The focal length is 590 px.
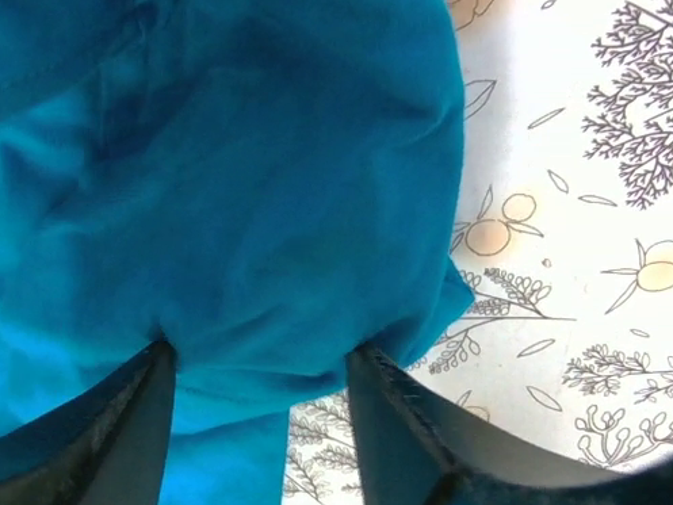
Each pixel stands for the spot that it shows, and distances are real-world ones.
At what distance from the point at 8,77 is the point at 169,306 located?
58mm

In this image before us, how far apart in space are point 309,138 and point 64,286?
70mm

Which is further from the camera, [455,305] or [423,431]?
[455,305]

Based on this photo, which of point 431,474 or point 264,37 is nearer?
point 431,474

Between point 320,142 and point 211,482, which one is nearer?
point 320,142

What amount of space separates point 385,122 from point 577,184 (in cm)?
6.2

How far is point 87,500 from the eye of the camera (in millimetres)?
71

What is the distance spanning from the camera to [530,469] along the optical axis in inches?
2.85

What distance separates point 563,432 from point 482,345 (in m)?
0.04

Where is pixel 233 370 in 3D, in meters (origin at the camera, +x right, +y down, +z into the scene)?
(-0.025, 0.029, 0.140)

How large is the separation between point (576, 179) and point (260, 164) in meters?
0.08

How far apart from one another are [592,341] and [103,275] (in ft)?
0.45

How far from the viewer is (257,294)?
0.426 ft

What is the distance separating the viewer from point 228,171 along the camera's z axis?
133mm

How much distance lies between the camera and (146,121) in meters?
0.14

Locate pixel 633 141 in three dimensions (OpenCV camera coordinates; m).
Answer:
(0.073, -0.027, 0.156)

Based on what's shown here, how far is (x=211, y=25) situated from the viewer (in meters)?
0.13

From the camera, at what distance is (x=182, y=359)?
0.14 m

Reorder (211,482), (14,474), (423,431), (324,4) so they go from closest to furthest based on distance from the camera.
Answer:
(14,474) → (423,431) → (324,4) → (211,482)

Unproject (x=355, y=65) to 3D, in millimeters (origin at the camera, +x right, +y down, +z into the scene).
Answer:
(3, -39, 127)

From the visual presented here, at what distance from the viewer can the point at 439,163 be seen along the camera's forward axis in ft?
0.43

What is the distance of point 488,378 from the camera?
18.2cm

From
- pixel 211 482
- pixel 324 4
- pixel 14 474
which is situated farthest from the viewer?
pixel 211 482
